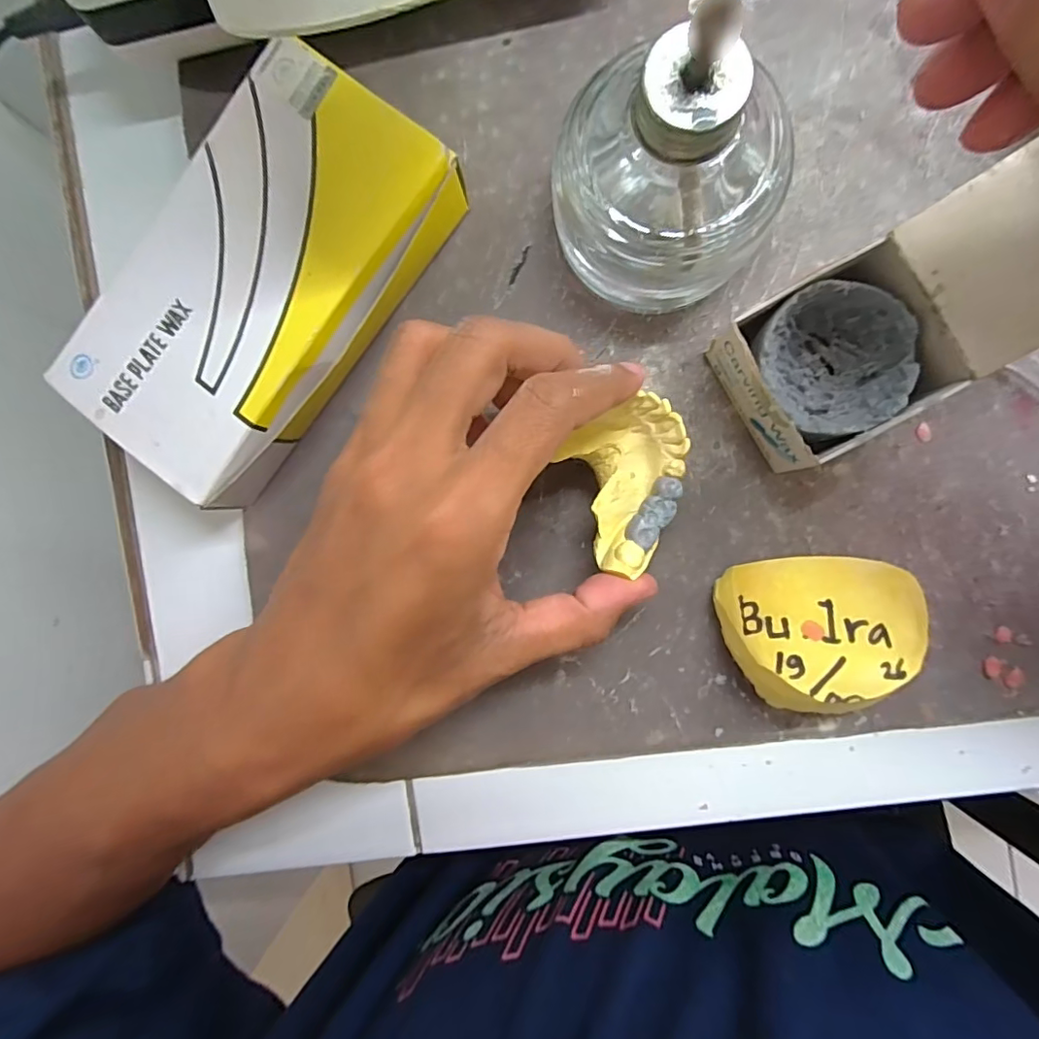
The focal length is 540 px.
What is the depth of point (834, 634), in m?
0.17
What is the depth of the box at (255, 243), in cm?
20.3
